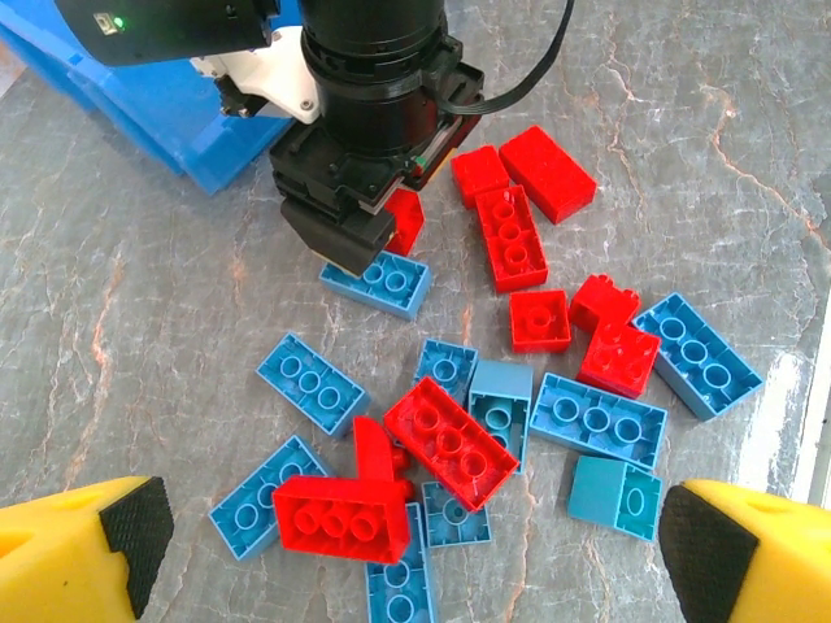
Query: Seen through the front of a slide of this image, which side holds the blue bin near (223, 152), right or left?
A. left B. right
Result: A.
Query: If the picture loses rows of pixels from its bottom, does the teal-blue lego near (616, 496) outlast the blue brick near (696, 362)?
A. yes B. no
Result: B.
